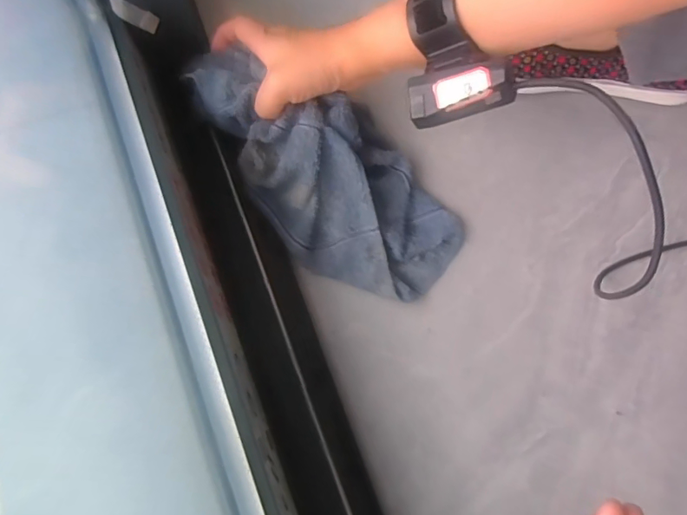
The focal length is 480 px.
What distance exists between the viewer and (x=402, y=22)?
34.1 cm

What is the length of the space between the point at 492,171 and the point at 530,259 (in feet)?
0.296

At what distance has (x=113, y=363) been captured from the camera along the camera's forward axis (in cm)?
41.5

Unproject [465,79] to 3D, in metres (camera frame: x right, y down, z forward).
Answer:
(0.082, -0.119, 0.323)

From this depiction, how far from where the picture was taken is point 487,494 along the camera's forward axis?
392 mm

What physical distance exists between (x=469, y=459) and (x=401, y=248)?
0.603ft

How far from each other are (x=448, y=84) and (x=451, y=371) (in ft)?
0.762

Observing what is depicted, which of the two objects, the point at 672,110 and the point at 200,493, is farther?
the point at 672,110

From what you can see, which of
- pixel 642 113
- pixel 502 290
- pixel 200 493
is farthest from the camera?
pixel 642 113

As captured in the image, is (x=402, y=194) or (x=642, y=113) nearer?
(x=402, y=194)

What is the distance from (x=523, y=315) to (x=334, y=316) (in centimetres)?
16.8

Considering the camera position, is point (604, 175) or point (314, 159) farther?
point (604, 175)

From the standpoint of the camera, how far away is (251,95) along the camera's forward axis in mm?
394

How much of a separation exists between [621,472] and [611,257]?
18.4 centimetres

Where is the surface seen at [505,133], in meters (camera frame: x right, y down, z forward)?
(0.155, -0.118, 0.461)

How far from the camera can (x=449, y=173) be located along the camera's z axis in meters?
0.452

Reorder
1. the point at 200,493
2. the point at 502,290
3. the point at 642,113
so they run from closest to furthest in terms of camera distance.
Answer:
1. the point at 200,493
2. the point at 502,290
3. the point at 642,113

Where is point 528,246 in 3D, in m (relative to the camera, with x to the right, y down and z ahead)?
(0.169, -0.010, 0.440)

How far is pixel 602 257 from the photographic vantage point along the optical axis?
0.441m

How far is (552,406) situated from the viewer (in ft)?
1.347

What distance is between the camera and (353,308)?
0.423 meters

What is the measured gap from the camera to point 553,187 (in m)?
0.453

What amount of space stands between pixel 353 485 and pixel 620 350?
257mm
